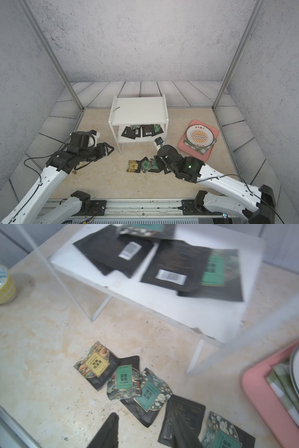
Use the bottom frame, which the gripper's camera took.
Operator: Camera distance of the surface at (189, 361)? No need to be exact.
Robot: Depth: 12 inches.
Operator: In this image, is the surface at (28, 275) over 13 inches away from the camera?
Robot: yes
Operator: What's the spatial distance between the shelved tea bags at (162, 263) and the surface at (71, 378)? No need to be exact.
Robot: I'd say 12 inches.
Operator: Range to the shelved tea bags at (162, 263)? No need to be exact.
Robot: Depth: 7 inches.
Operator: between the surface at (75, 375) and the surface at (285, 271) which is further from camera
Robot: Farther: the surface at (285, 271)
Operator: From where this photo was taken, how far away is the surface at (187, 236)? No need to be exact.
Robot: Estimated at 8 inches.
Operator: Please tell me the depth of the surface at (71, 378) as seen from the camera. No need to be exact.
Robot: Depth: 11 inches.
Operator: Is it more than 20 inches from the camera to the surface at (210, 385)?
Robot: no
